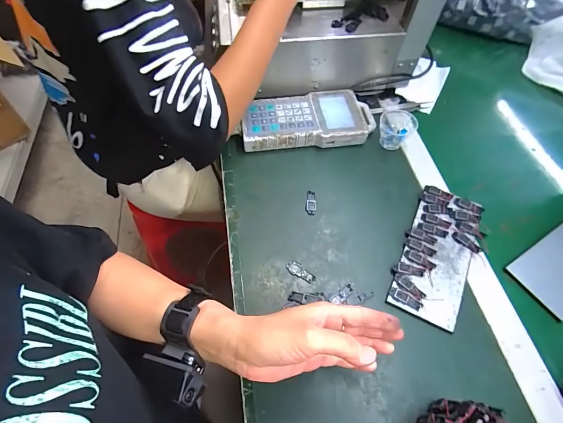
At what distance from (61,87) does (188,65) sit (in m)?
0.295

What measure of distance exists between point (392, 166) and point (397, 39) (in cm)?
19.8

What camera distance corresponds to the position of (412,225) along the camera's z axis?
16.83 inches

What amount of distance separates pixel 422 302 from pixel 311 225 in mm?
169

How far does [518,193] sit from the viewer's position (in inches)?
18.53

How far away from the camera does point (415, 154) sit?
0.490 metres

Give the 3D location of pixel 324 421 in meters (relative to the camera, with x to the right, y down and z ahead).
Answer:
(0.044, 0.219, 0.310)

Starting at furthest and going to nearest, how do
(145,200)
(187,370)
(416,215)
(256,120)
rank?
(145,200) > (256,120) > (416,215) > (187,370)

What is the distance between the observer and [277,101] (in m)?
0.523

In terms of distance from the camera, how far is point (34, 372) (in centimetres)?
18.3

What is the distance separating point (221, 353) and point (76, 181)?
1423 millimetres

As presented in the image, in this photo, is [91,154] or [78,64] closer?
[78,64]

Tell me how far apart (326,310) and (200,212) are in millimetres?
489

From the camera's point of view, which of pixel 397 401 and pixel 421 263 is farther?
pixel 421 263

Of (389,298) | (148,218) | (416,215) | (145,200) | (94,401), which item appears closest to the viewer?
(94,401)

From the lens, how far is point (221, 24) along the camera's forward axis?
0.495 metres

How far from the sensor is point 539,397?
1.073 ft

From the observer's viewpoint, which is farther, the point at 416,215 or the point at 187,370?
the point at 416,215

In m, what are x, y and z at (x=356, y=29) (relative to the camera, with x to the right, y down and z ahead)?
(0.116, -0.282, 0.482)

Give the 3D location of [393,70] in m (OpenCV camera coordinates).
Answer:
(0.193, -0.242, 0.535)

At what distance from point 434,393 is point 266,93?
0.495 m

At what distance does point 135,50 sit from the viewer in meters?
0.364

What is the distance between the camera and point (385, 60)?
0.519 m
